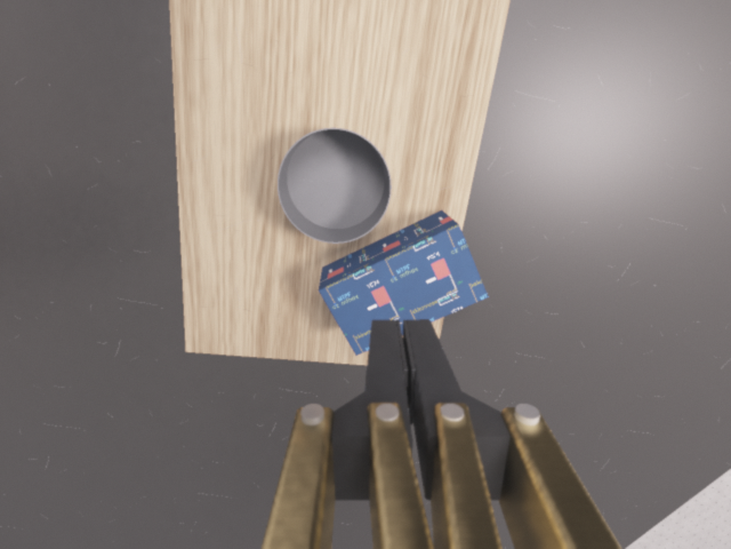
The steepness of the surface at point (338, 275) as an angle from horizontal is 89 degrees.
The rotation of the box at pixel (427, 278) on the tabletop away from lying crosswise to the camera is 26 degrees.
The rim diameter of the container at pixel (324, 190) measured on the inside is 92mm.
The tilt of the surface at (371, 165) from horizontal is 0 degrees.
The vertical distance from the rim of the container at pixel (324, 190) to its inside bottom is 47mm.
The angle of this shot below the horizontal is 69 degrees.
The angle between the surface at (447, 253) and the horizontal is 0 degrees.
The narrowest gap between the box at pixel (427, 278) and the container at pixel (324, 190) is 23mm.
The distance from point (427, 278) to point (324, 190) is 127mm.
